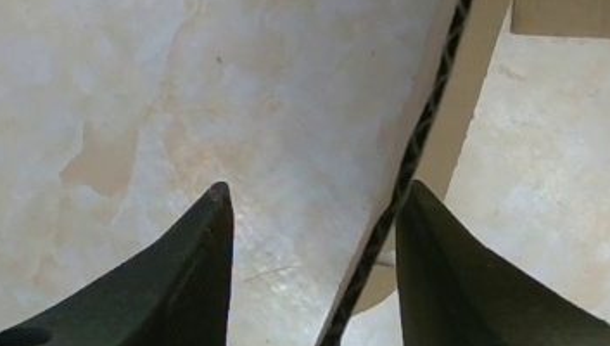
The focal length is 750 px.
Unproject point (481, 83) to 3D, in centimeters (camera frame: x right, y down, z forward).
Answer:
(6.8, -3.5, 28.5)

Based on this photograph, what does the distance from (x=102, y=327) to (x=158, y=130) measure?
239 mm

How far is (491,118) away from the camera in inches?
11.34

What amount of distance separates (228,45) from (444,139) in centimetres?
9.4

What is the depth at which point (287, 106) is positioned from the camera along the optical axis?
0.985ft

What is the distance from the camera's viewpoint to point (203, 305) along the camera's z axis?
10.4cm

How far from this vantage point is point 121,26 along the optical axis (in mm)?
303

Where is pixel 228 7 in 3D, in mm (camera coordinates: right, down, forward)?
(-30, -66, 293)

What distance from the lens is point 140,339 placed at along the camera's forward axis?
0.077 metres

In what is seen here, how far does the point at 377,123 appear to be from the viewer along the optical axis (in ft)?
0.971

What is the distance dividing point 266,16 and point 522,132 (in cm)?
11.0

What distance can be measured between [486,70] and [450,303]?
205 millimetres

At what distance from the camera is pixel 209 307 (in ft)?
0.370

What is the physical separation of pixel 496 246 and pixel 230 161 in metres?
0.113

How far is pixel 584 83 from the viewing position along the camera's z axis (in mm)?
278

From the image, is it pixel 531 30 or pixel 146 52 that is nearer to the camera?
pixel 531 30

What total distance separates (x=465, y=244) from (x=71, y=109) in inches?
9.49

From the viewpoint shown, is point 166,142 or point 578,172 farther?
point 166,142

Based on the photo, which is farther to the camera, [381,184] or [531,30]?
[381,184]

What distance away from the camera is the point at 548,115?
0.284 metres

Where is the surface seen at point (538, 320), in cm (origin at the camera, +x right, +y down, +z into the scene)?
(2.6, 1.6, 8.5)
